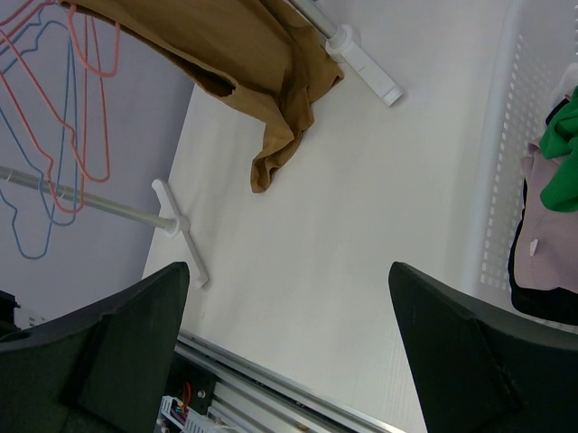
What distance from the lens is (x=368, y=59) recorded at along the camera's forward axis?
21.73 inches

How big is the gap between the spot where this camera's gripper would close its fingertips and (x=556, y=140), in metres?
0.24

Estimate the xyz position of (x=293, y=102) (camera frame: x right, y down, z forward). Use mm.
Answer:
(1, -206, 615)

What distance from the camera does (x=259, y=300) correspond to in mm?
602

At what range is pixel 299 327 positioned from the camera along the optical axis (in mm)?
534

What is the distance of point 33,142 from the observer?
2.389 feet

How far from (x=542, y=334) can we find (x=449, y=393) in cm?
3.4

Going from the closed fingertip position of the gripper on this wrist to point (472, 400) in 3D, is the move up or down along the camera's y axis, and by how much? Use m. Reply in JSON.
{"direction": "down", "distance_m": 0.023}

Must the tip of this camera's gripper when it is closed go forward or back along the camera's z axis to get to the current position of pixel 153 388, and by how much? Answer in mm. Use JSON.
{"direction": "back", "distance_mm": 40}

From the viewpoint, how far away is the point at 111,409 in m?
0.09

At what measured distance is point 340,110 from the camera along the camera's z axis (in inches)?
23.25

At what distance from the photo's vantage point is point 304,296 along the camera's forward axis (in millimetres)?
543

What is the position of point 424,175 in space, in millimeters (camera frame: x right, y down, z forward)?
(175, -59, 465)

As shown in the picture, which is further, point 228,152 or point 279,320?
point 228,152

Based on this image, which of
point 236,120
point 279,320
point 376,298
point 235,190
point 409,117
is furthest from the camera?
point 236,120

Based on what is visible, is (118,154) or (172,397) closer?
(172,397)

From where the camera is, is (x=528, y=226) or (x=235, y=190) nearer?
(x=528, y=226)

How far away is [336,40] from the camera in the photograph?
1.956 feet

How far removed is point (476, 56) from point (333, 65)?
22.1 cm

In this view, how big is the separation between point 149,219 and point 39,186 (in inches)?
8.16

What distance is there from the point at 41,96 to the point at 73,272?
0.39 meters

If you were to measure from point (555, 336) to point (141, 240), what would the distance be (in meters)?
0.96

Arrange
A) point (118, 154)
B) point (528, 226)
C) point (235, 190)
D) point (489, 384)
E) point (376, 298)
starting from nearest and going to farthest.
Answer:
point (489, 384), point (528, 226), point (376, 298), point (235, 190), point (118, 154)

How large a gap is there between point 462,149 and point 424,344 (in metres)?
0.39

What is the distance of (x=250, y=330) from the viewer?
59.7 centimetres

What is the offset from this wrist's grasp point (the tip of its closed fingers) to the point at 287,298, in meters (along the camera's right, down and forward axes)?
(-0.006, 0.104, 0.414)

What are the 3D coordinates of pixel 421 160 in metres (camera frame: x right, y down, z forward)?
(0.173, -0.081, 0.474)
